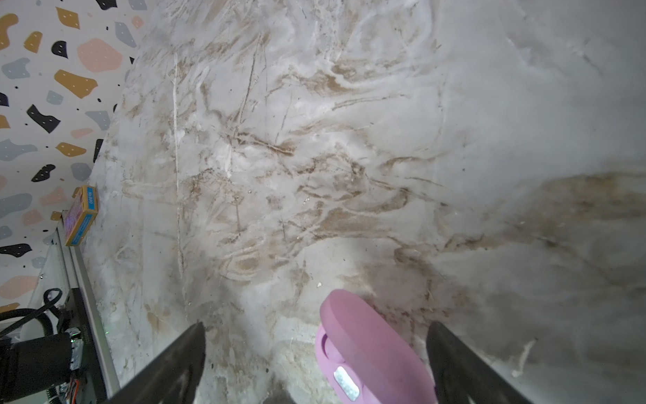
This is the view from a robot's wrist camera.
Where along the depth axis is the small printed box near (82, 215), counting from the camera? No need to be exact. around 38cm
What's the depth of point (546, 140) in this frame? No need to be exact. around 12cm
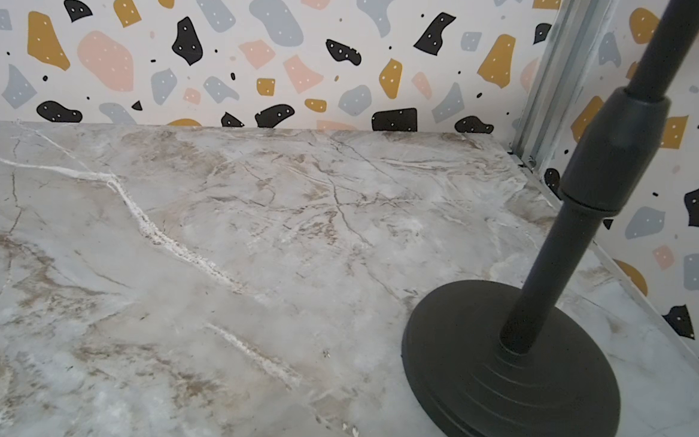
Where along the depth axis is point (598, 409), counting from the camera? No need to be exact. around 21cm
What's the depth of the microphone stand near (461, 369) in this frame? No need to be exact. around 22cm
